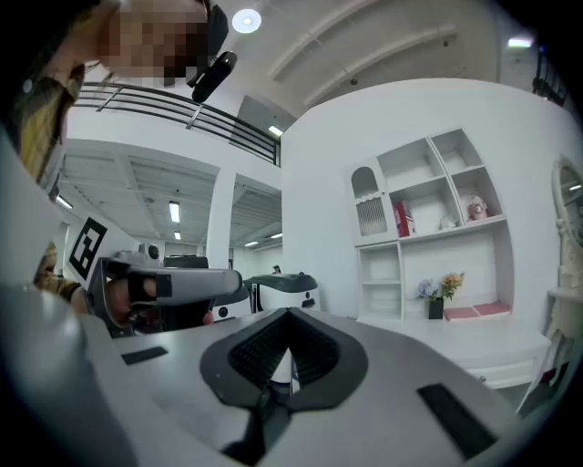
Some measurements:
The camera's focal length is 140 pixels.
Which is nearest the camera out of the spot at pixel <298, 221> and the spot at pixel <298, 289>?
Answer: The nearer one is the spot at pixel <298, 289>.
Taking 1 m as the threshold, is the spot at pixel <272, 194> beyond it from the camera? (Y/N)
Answer: Y
Is the spot at pixel <308, 145> more in the foreground than the spot at pixel <245, 272>? (Y/N)
Answer: Y
